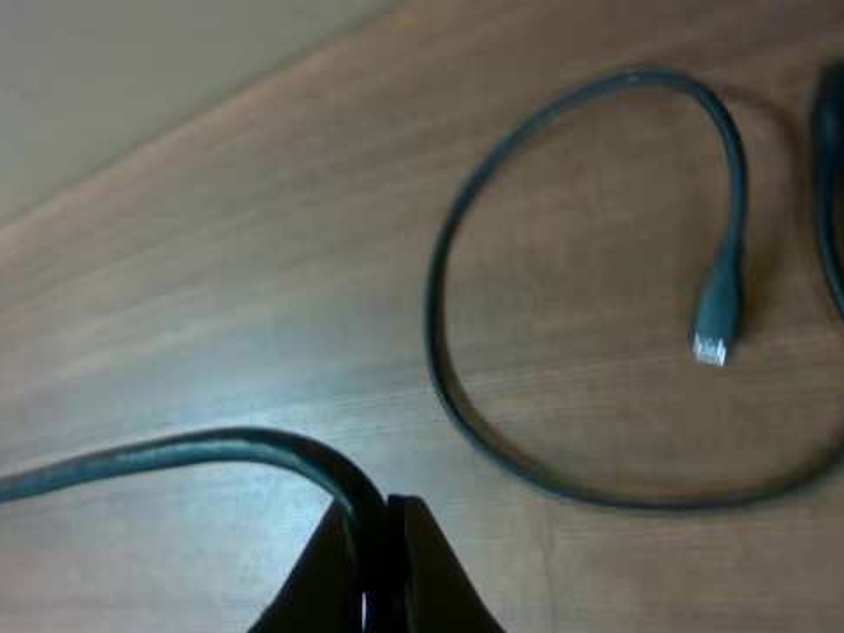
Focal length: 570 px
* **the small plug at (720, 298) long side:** 0.043 m
